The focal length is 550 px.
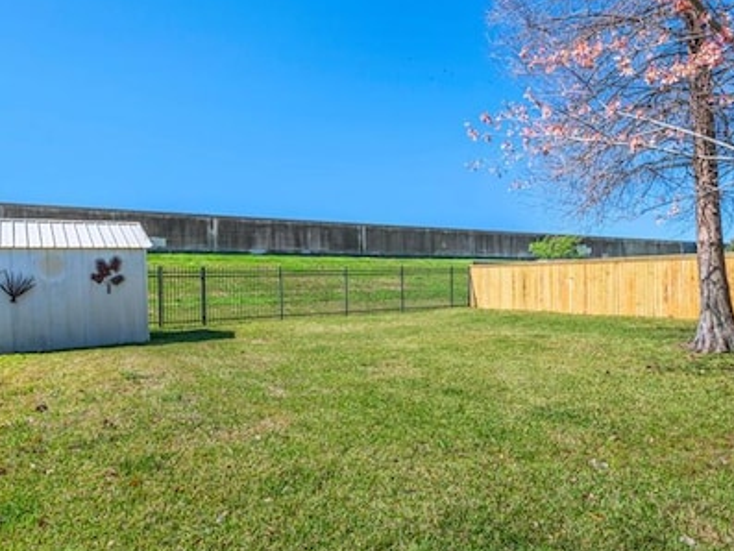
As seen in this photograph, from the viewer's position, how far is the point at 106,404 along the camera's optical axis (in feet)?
18.1

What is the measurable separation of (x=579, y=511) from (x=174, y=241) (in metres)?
25.1

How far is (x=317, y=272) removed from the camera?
19652 millimetres

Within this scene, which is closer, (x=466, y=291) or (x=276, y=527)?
(x=276, y=527)

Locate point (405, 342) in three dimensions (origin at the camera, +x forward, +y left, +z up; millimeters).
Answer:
(9813, -724, -1233)

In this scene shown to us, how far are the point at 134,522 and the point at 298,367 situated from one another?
178 inches

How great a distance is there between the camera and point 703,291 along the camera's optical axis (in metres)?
8.15

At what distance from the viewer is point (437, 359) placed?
7.90m

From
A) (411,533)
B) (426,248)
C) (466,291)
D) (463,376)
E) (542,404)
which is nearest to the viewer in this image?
(411,533)

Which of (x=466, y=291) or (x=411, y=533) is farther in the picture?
(x=466, y=291)

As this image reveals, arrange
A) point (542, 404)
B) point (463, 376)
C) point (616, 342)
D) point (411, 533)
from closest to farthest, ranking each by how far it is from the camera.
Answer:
point (411, 533) < point (542, 404) < point (463, 376) < point (616, 342)

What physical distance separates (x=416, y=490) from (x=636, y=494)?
1303mm

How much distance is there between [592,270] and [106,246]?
1240 centimetres

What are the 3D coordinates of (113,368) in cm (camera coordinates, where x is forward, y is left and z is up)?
(763, 342, -128)

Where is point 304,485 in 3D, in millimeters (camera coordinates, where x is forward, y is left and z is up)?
(3395, 382, -1310)

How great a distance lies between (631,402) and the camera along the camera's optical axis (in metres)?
5.14

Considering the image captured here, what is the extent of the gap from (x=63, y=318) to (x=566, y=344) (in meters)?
9.20

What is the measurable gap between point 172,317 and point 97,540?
44.6ft

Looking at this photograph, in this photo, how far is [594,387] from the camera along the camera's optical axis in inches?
229

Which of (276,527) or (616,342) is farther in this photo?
(616,342)

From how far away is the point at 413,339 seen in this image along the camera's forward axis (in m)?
10.4

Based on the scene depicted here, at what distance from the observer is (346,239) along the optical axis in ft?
96.8

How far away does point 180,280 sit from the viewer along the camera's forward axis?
60.5 ft
